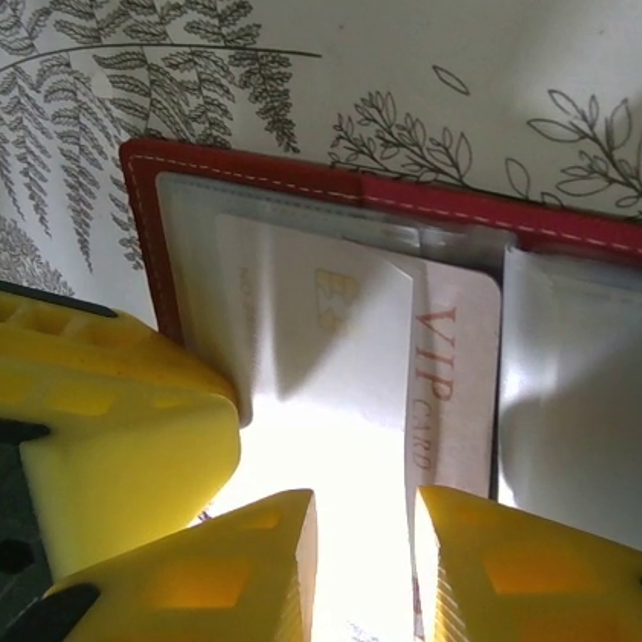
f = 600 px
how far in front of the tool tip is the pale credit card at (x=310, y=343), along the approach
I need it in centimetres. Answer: Roughly 2.1 centimetres.
